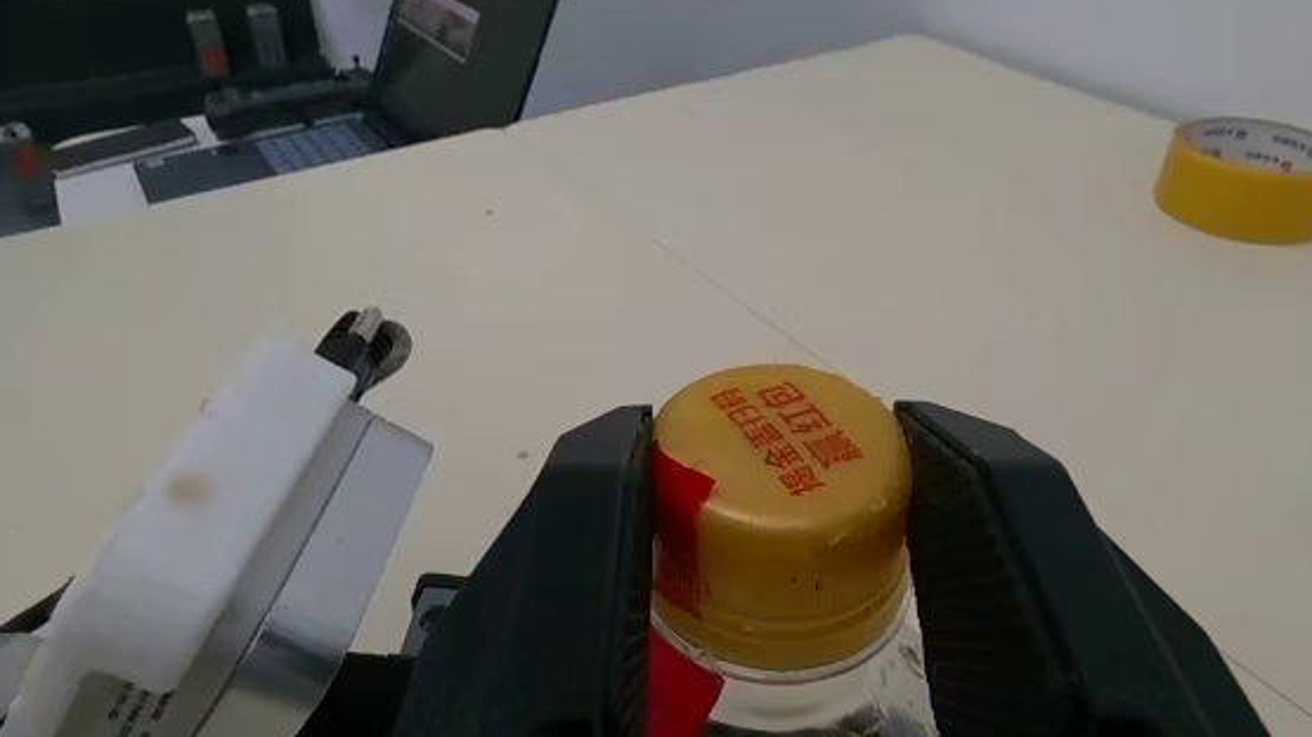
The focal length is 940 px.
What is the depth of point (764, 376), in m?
0.103
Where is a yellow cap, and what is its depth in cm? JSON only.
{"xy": [781, 468], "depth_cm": 8.9}
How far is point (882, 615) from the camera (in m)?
0.091
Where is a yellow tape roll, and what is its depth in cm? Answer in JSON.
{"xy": [1254, 180], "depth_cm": 46.7}
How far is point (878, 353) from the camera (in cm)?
40.1
